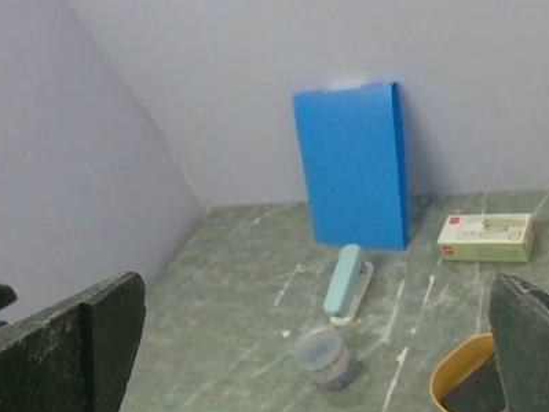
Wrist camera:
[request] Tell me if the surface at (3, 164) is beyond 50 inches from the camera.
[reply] no
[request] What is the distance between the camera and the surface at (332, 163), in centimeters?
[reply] 86.1 centimeters.
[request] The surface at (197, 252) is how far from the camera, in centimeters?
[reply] 106.4 centimeters or so.
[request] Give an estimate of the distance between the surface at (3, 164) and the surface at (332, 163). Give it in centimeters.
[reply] Close to 46.3 centimeters.
